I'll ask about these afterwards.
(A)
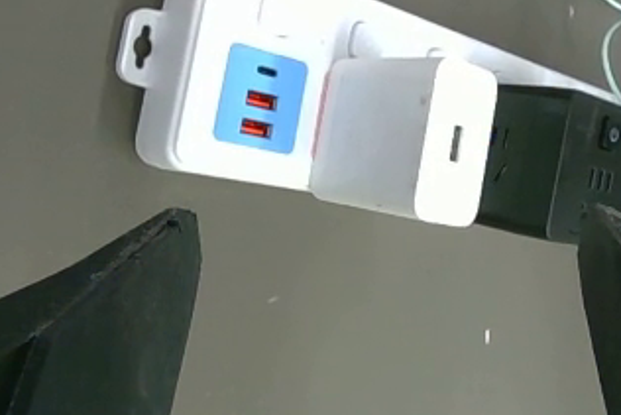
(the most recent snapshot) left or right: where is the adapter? right
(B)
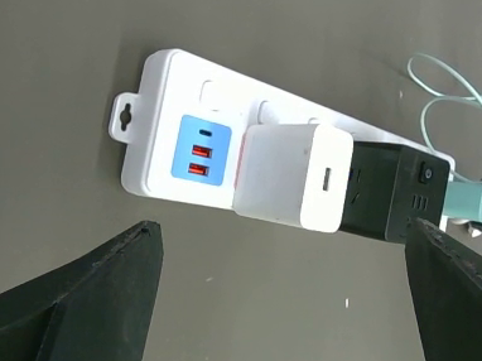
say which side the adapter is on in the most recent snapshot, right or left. right
